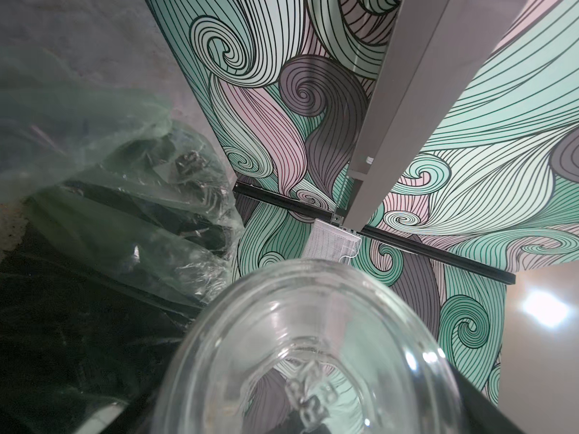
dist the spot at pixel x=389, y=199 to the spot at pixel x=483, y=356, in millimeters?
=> 549
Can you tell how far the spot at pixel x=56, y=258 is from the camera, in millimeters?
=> 230
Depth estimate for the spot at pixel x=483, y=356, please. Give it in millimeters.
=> 688
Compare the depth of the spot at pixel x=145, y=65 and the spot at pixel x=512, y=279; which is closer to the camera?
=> spot at pixel x=145, y=65
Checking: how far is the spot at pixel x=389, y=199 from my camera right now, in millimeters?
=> 611
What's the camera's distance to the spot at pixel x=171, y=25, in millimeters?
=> 397
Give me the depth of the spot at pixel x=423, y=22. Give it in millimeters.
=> 144
